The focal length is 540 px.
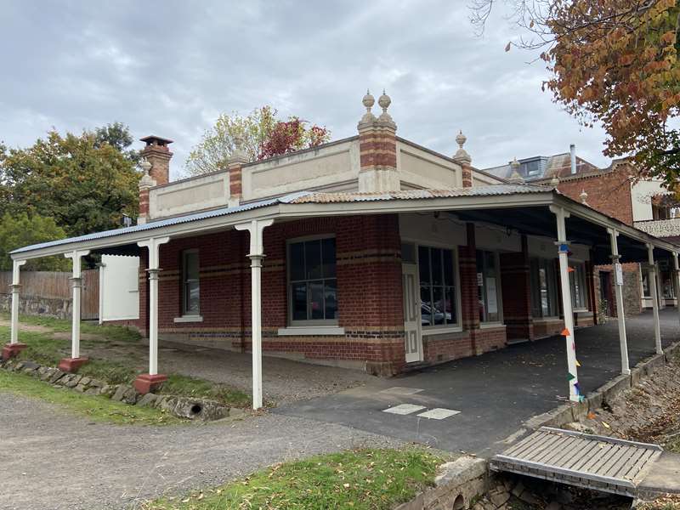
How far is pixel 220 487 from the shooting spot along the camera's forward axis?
4.59 meters

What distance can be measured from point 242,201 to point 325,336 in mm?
4165

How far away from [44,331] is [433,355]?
1159 centimetres

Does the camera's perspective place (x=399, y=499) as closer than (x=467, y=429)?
Yes

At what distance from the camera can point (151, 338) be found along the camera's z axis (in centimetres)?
952

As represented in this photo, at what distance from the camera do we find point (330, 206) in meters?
8.40

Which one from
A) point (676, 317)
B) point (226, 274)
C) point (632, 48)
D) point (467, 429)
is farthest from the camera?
point (676, 317)

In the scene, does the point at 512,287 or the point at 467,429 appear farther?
the point at 512,287

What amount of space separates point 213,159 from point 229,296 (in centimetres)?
2202

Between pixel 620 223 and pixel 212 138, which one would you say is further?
pixel 212 138

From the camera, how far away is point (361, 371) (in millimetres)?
10523

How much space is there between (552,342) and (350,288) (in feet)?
23.8

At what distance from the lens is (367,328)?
10.5 meters

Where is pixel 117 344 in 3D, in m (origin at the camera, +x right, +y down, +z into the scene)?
(-5.74, 2.32, 14.02)

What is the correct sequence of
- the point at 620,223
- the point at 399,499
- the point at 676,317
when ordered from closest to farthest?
the point at 399,499 → the point at 620,223 → the point at 676,317

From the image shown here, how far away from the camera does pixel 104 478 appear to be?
501cm

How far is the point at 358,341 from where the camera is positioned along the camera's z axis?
420 inches

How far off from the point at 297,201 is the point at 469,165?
6.93m

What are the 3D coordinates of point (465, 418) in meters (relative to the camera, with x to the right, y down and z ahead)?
(1.63, 2.13, 7.06)

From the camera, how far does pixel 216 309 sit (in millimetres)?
13484

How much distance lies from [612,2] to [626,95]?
1486 millimetres

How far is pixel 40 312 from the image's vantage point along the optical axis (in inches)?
835

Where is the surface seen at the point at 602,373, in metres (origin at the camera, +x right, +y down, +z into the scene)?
(4.94, 2.23, 10.23)
